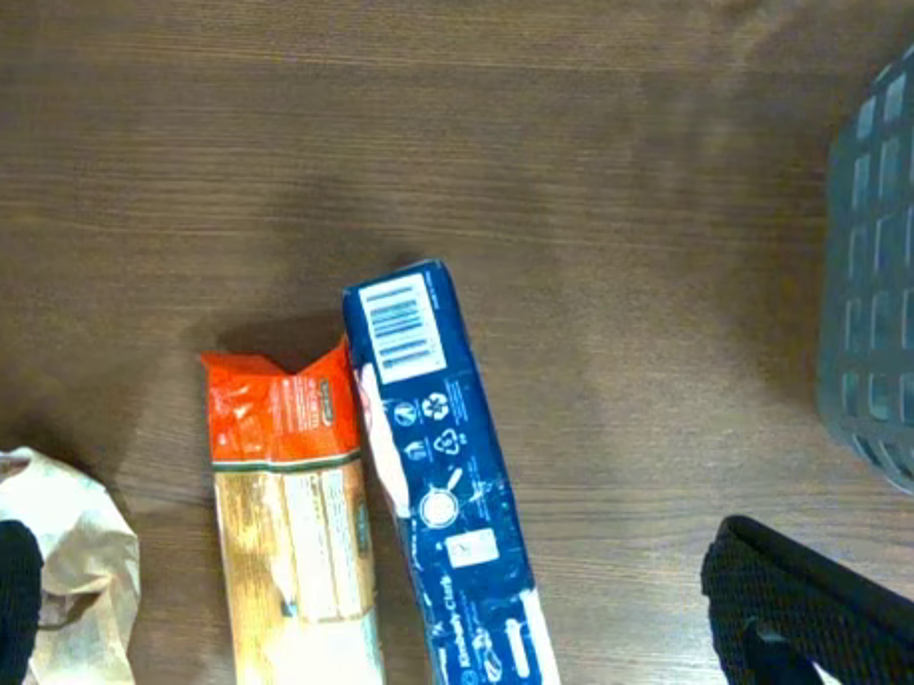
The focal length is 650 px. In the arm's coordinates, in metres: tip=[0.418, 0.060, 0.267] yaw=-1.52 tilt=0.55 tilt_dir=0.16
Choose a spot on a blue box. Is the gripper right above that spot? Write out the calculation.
Blue box: pixel (435, 439)
Where the gripper would land: (422, 441)
Gap right in the picture ≈ 0.006 m
Gap up in the picture ≈ 0.001 m
Picture right, in the arm's axes = (cos(yaw), sin(yaw)) = (cos(-1.52), sin(-1.52)) = (0.051, -0.999)
Picture up, in the arm's axes = (-sin(yaw), cos(yaw)) = (0.999, 0.051)
Move = gap right × picture right + gap up × picture up = 0.006 × (0.051, -0.999) + 0.001 × (0.999, 0.051) = (0.001, -0.006) m
Goal = tip + move = (0.418, 0.060) + (0.001, -0.006) = (0.419, 0.054) m
Length of the move = √(0.001² + (-0.006)²) = 0.006 m
Lined up (within 0.02 m)? 0.006 < 0.02, so yes
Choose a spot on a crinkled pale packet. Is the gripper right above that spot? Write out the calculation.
Crinkled pale packet: pixel (4, 486)
Where the gripper would land: (422, 441)
Gap right in the picture ≈ -0.216 m
Gap up in the picture ≈ -0.028 m
Picture right, in the arm's axes = (cos(yaw), sin(yaw)) = (cos(-1.52), sin(-1.52)) = (0.051, -0.999)
Picture up, in the arm's axes = (-sin(yaw), cos(yaw)) = (0.999, 0.051)
Move = gap right × picture right + gap up × picture up = -0.216 × (0.051, -0.999) + (-0.028) × (0.999, 0.051) = (-0.039, 0.214) m
Goal = tip + move = (0.418, 0.060) + (-0.039, 0.214) = (0.379, 0.274) m
Length of the move = √((-0.039)² + 0.214²) = 0.218 m
Lined up (within 0.02 m)? 0.218 ≥ 0.02, so no
